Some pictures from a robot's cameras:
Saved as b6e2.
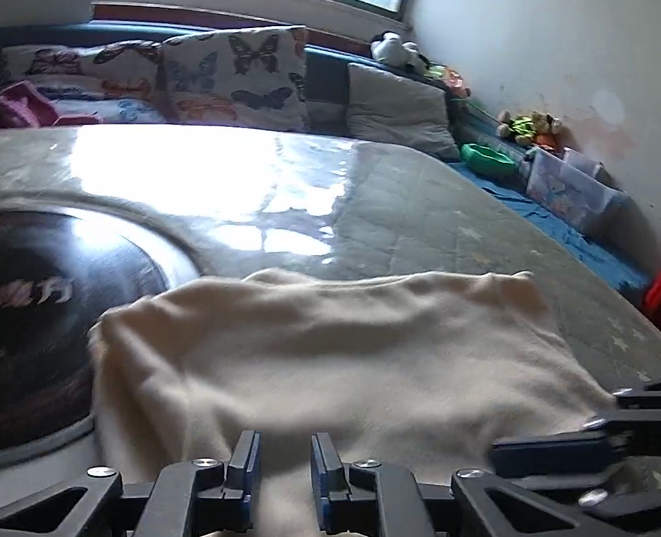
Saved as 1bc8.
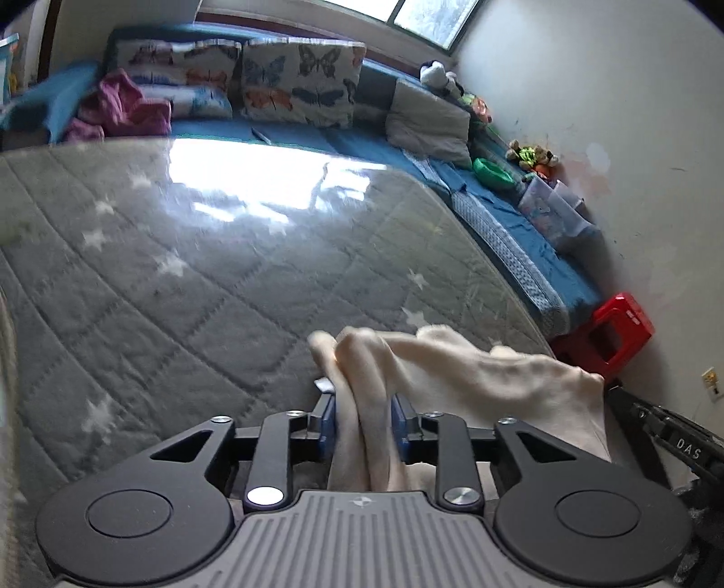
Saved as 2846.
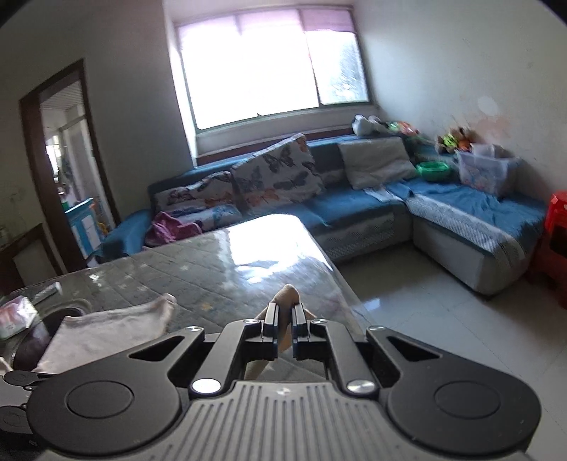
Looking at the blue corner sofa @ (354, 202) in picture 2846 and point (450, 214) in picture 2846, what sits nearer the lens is point (450, 214) in picture 2846.
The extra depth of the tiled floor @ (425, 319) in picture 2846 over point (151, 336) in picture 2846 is 75.7cm.
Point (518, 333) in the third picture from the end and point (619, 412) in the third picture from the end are 10.7cm apart.
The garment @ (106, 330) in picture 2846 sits 36.4cm from the camera.
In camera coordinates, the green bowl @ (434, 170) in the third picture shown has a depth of 166.5cm.
